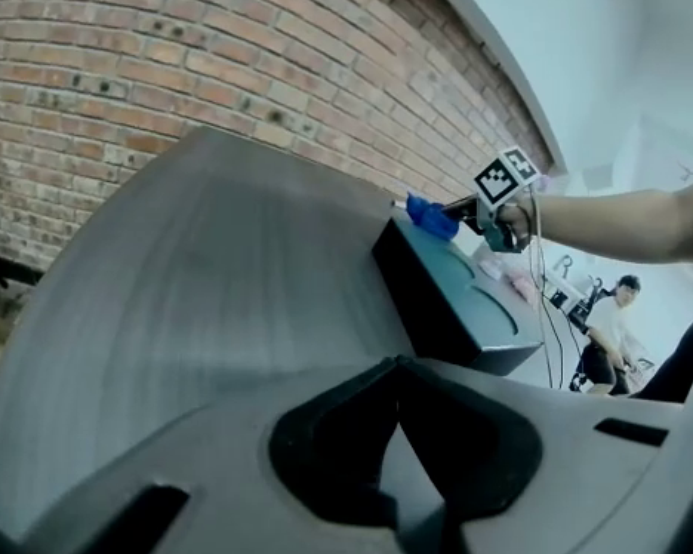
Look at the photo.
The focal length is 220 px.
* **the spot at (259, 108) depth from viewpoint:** 505mm
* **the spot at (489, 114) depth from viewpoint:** 658mm
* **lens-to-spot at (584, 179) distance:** 850mm
